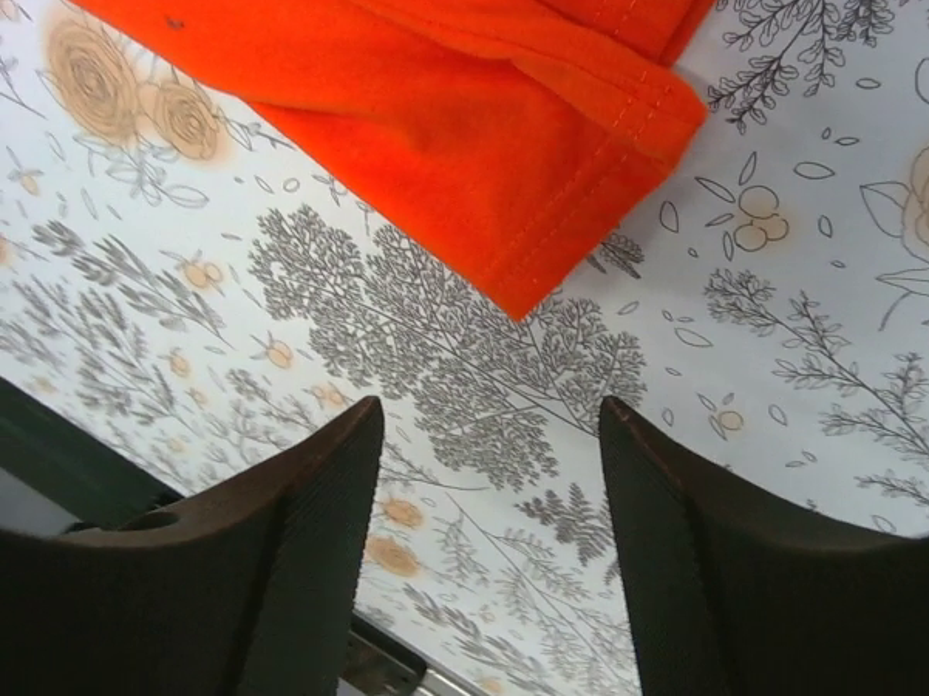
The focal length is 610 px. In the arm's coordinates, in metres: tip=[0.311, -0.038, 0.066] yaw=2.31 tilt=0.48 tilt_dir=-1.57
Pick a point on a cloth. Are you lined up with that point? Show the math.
Cloth: pixel (500, 88)
Going straight down, the gripper lands at: (555, 303)
Offset right in the image ≈ -0.016 m
Offset up in the image ≈ 0.065 m
Image right, in the arm's axes = (cos(yaw), sin(yaw)) = (cos(2.31), sin(2.31)) = (-0.674, 0.739)
Image up, in the arm's axes = (-sin(yaw), cos(yaw)) = (-0.739, -0.674)
Move = offset right × image right + offset up × image up = -0.016 × (-0.674, 0.739) + 0.065 × (-0.739, -0.674) = (-0.037, -0.056) m
Goal = tip + move = (0.311, -0.038) + (-0.037, -0.056) = (0.274, -0.094) m
Distance to move = √((-0.037)² + (-0.056)²) = 0.067 m
Lined up (within 0.02 m)? 0.067 ≥ 0.02, so no
